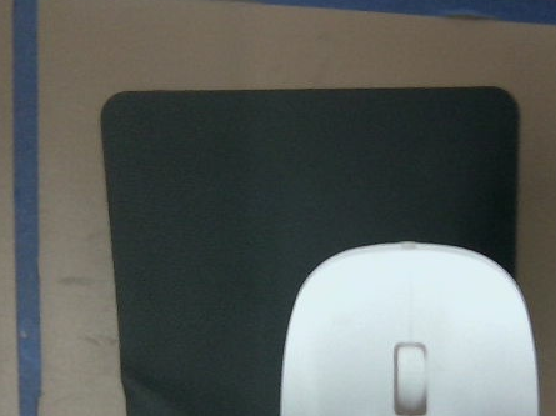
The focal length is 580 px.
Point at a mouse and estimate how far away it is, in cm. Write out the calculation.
Position in the image: (409, 395)
Opposite edges: (281, 401), (537, 401)
Apparent size = 537 - 281 = 256 px
Real size ~ 5.7 cm
Depth = focal length * real size / apparent size = 580 * 5.7 / 256 = 12.9 cm
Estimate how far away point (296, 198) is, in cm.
23.1
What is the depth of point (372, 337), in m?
0.128
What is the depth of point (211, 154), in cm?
22.9
